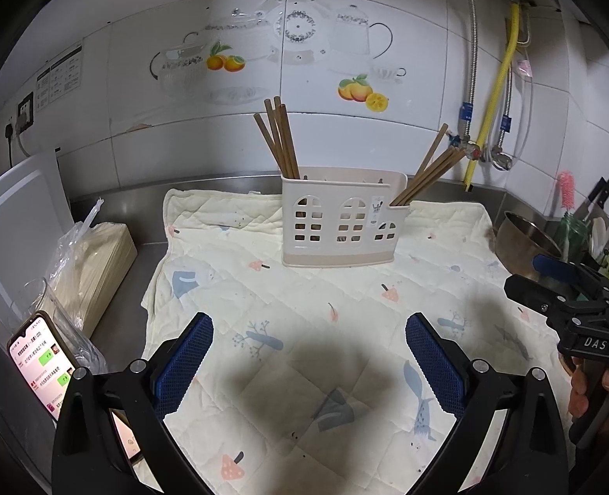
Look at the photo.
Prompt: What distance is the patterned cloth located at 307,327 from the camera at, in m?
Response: The depth is 0.282 meters.

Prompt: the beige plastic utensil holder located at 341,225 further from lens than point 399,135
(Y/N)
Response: N

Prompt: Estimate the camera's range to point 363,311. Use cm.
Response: Approximately 30.5 centimeters.

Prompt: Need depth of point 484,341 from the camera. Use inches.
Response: The camera is 9.8 inches from point 484,341.

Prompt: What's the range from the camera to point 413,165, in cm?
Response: That's 45.1 centimeters.

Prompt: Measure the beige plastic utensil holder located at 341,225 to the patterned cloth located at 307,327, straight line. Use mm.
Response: About 148 millimeters, straight-line.

